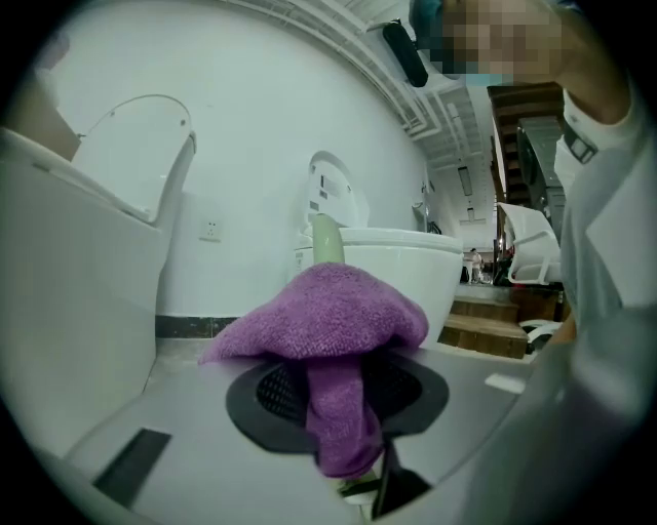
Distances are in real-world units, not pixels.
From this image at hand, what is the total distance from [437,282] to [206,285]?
2.515 ft

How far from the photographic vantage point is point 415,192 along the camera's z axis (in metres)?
1.791

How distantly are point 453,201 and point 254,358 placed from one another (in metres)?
4.471

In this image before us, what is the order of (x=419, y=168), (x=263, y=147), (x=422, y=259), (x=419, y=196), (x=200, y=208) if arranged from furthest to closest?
(x=419, y=168)
(x=419, y=196)
(x=263, y=147)
(x=200, y=208)
(x=422, y=259)

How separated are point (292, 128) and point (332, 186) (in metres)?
0.428

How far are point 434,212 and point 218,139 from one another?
2.175 m

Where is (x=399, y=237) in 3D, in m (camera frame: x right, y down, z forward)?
(0.157, -0.056, 0.331)

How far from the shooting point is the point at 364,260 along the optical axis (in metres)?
0.370

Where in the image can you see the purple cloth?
(325, 313)

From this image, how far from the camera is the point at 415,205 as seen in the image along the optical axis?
1.674 metres

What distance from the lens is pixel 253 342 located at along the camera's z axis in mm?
69

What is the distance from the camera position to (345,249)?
0.398 m

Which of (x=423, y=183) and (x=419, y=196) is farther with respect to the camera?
(x=423, y=183)

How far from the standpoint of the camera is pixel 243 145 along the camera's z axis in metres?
0.569

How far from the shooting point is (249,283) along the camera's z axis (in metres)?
0.631

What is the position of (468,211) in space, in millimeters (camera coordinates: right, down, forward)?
(3463, -1269, 3022)

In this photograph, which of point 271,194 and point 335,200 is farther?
point 335,200

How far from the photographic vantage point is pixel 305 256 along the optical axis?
1.706 feet
